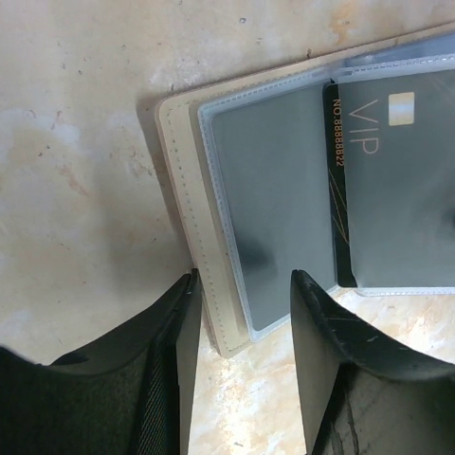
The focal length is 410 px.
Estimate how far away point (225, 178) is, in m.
0.138
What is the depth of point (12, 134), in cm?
11.3
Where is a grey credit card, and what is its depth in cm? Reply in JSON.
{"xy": [412, 116], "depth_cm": 14.1}
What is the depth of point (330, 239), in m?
0.170
